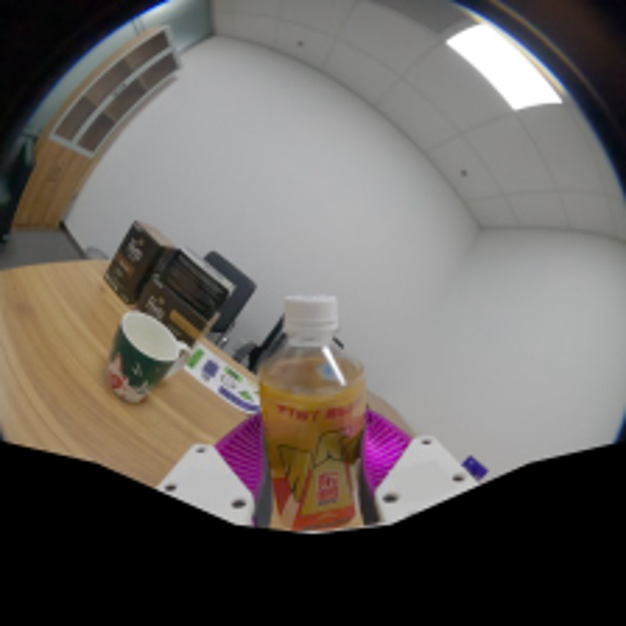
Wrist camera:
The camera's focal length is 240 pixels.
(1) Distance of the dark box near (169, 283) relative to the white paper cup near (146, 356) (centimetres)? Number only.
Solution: 23
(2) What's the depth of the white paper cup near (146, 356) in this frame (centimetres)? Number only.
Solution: 21
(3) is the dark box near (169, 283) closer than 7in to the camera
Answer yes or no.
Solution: No
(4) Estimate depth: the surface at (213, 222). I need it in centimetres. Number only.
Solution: 146
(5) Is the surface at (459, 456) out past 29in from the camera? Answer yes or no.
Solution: Yes
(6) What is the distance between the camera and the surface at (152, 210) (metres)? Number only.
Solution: 1.33
